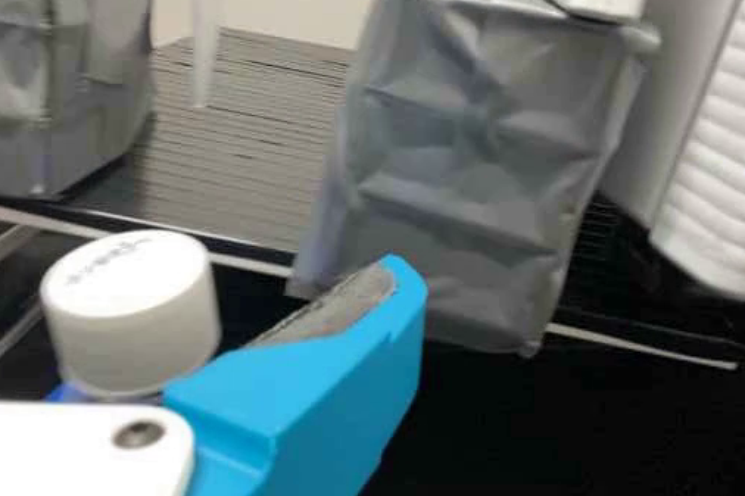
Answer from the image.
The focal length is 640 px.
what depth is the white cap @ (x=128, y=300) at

6.0 inches

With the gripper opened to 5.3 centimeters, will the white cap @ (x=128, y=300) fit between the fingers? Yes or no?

Yes

